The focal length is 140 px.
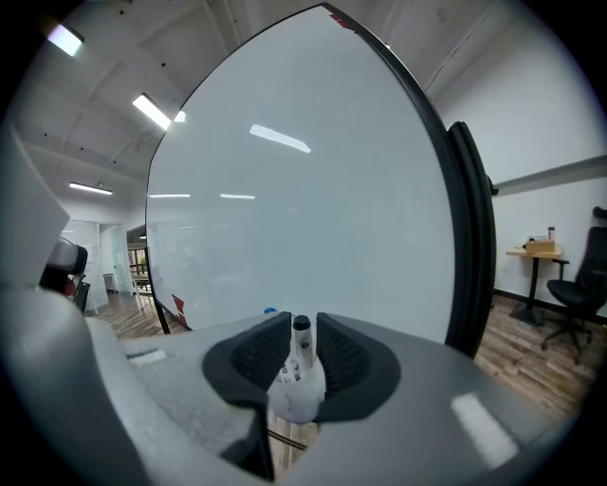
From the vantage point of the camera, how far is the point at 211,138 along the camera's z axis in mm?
233

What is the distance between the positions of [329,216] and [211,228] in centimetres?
21.3

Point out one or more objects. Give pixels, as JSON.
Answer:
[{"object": "marker", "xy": [303, 364]}]

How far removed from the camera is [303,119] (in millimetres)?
148

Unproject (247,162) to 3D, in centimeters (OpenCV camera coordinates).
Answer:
(-8.5, -11.8, 18.8)

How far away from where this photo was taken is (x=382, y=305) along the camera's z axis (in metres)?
0.13

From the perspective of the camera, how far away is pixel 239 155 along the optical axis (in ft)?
0.64

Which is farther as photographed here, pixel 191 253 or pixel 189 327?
pixel 189 327

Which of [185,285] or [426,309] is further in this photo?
[185,285]

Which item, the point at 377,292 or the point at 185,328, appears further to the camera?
the point at 185,328

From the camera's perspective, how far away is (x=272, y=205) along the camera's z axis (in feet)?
0.57

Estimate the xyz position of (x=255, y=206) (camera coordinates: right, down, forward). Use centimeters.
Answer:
(-6.7, -4.8, 18.5)

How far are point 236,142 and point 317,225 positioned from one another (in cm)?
20.0

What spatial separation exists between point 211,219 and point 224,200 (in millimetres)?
52

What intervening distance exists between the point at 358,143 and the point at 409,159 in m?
0.06

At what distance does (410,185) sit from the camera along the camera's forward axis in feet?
0.37

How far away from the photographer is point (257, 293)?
0.642 feet

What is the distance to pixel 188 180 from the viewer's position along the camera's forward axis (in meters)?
0.28
